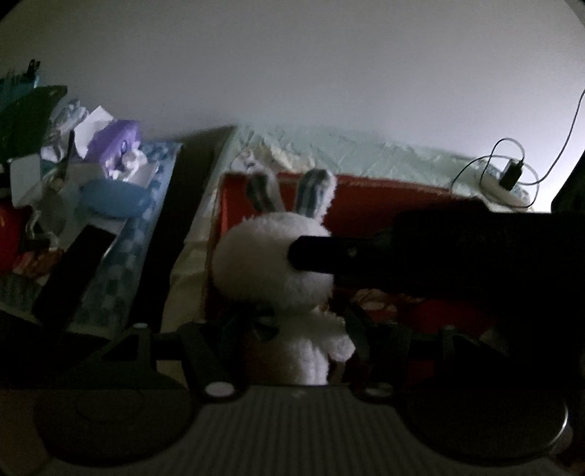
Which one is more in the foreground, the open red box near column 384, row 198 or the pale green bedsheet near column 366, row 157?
Closer: the open red box
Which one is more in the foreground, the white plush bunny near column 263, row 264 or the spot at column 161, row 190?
Closer: the white plush bunny near column 263, row 264
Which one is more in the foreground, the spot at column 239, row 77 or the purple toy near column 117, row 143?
Closer: the purple toy near column 117, row 143
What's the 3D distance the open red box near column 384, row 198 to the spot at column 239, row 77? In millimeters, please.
The distance is about 416mm.
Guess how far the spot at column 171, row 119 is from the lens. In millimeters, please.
The spot at column 171, row 119 sits about 519mm away.
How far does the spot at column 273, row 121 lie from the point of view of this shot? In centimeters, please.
Close to 54.9cm.
